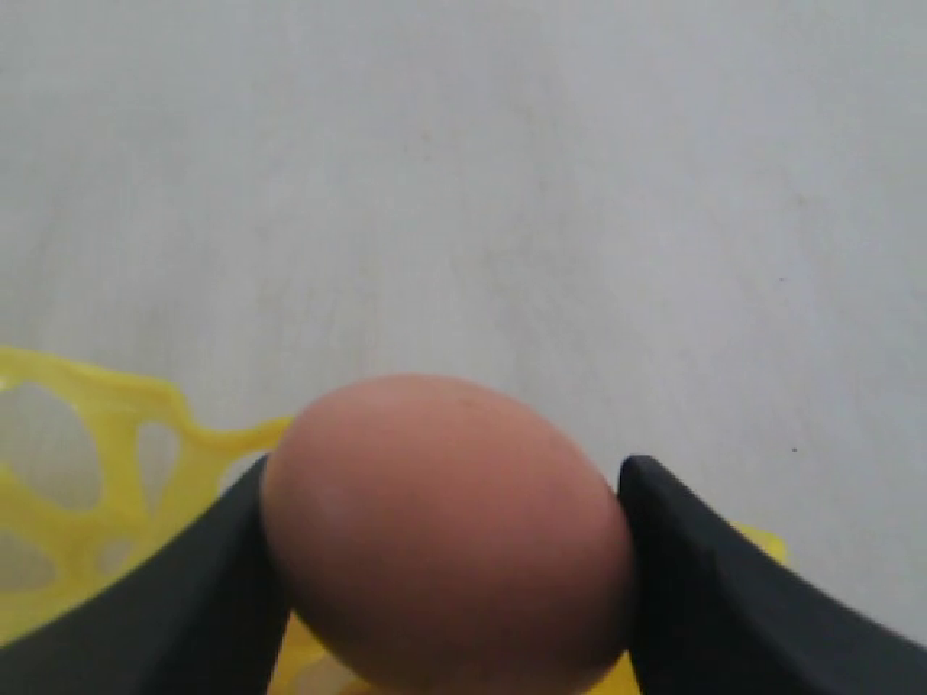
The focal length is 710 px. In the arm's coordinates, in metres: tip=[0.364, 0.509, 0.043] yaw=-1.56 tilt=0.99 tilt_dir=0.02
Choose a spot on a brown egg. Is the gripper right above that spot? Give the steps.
Brown egg: pixel (451, 536)
Spot straight below the gripper: (458, 509)
Gap right in the image ~ -0.001 m
Gap up in the image ~ -0.013 m
Image right, in the arm's axes = (cos(yaw), sin(yaw)) = (cos(-1.56), sin(-1.56)) = (0.011, -1.000)
Image up, in the arm's axes = (-sin(yaw), cos(yaw)) = (1.000, 0.011)
Move = gap right * image right + gap up * image up = -0.001 * (0.011, -1.000) + (-0.013) * (1.000, 0.011) = (-0.013, 0.001) m
Target = tip + move = (0.364, 0.509) + (-0.013, 0.001) = (0.351, 0.510) m
Length of the move = sqrt((-0.013)**2 + 0.001**2) = 0.013 m
Lined up (within 0.02 m)? 0.013 < 0.02, so yes
